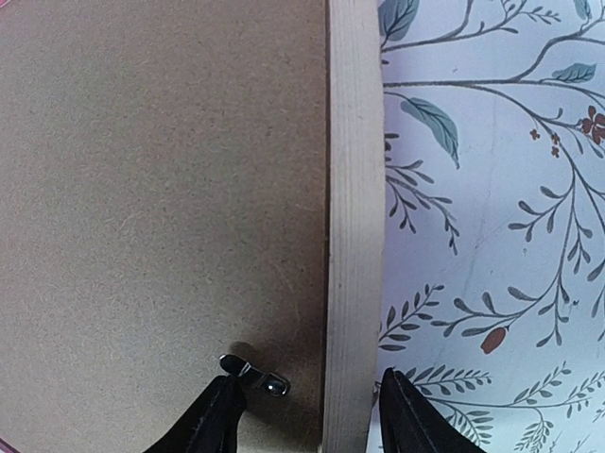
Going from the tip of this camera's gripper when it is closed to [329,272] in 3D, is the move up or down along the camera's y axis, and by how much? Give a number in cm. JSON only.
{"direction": "up", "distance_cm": 3.9}

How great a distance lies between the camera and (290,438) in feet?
0.32

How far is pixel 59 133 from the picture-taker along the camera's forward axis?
0.341 feet

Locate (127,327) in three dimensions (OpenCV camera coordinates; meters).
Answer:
(-0.066, 0.038, 0.103)

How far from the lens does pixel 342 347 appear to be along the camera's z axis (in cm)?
8.8

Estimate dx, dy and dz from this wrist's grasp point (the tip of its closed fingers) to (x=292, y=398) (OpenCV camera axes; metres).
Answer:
(-0.005, 0.007, 0.005)

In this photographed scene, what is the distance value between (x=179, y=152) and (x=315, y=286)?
62 mm

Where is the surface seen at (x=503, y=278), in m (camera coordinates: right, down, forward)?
(0.068, 0.019, 0.095)

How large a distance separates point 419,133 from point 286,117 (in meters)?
0.04

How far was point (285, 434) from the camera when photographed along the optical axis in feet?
0.33

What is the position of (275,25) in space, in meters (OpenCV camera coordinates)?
(-0.010, -0.069, 0.097)

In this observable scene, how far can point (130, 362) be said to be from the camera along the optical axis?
103 millimetres

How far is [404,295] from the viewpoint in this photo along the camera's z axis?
0.10 meters

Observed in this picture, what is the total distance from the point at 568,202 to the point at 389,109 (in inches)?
2.97

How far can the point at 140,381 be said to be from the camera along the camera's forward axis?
0.10 m

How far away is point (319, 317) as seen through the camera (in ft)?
0.32

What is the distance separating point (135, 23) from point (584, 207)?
0.623ft

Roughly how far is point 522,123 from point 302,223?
0.279 feet

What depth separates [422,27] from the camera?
9.5 cm

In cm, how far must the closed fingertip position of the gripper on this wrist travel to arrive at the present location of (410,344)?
3.7

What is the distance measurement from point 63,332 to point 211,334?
7.3cm

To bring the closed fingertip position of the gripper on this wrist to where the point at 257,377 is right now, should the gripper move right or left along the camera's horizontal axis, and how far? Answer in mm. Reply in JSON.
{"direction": "left", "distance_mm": 17}
